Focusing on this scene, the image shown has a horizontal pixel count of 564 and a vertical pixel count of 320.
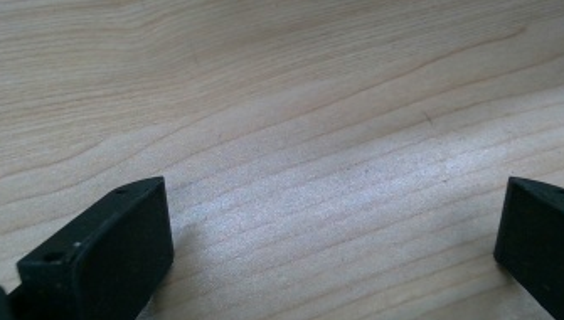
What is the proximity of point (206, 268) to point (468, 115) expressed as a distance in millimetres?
96

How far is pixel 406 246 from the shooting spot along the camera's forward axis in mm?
100

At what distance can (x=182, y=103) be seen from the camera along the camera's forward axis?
0.126 m

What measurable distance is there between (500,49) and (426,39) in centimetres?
2.7

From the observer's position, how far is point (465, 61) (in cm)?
13.1

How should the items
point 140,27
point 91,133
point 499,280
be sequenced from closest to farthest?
point 499,280 → point 91,133 → point 140,27

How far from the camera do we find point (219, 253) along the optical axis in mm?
101

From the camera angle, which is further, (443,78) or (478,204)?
(443,78)

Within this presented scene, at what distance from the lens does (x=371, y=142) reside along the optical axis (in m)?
0.116

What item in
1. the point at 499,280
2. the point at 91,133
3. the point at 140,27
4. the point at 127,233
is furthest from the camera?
the point at 140,27

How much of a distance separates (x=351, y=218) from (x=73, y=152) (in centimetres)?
9.0

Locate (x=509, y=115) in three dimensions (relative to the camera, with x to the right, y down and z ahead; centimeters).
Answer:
(7.6, -1.5, 11.9)

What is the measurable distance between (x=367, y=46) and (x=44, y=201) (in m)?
0.119

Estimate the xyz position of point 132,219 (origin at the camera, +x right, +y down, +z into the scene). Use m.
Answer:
(-0.030, 0.012, 0.075)

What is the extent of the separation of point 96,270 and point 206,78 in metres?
0.083

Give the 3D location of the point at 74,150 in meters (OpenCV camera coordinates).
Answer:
(-0.066, -0.003, 0.119)

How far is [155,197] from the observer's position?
8.3cm

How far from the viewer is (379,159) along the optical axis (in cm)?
11.3

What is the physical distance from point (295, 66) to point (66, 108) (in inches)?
3.14

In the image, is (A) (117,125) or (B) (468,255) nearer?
(B) (468,255)

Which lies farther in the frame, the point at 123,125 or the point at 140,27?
the point at 140,27

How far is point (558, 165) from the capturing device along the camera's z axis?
11.0 centimetres

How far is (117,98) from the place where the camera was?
129 mm
